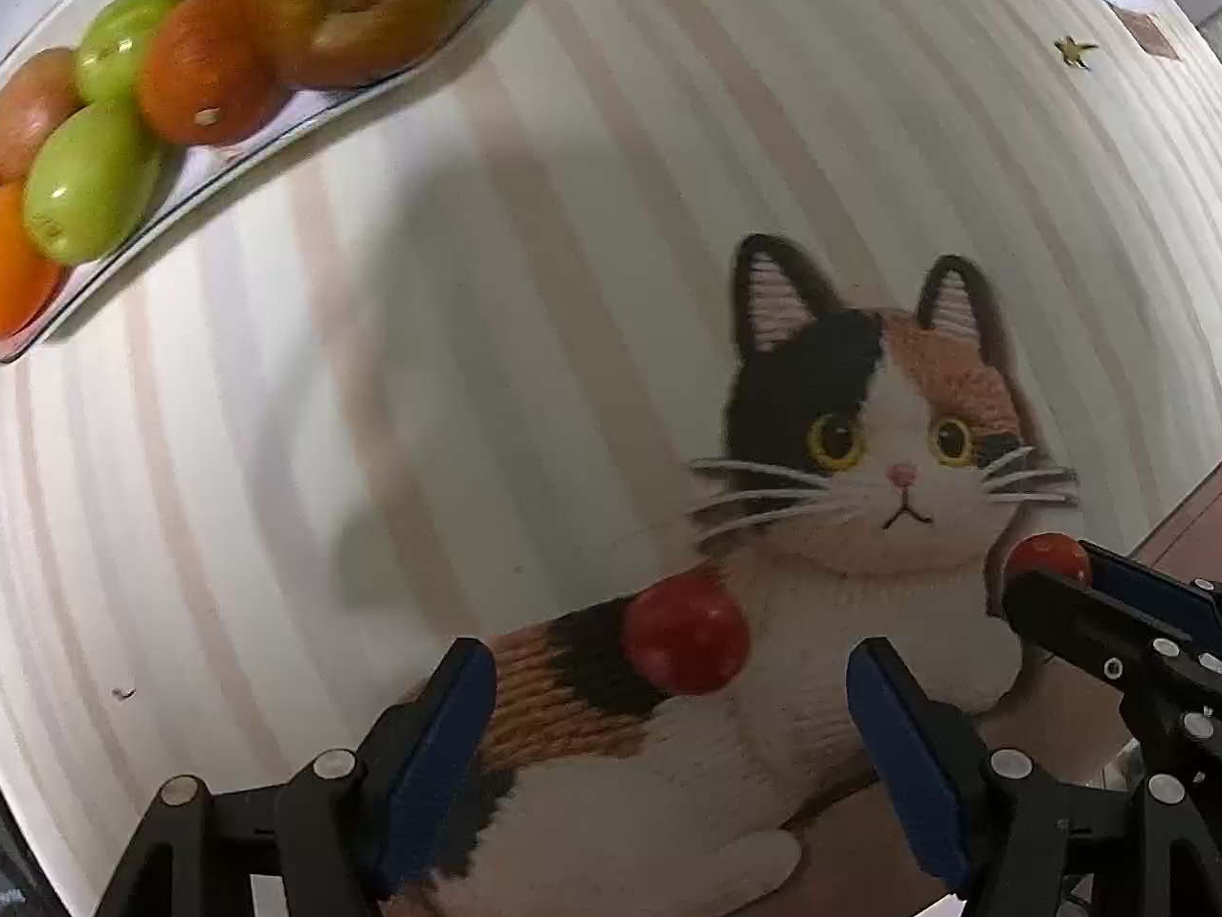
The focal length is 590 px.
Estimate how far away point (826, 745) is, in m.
0.152
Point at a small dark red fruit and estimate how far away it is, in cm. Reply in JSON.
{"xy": [682, 631], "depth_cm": 12.9}
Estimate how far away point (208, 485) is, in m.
0.135
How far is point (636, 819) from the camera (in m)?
0.145
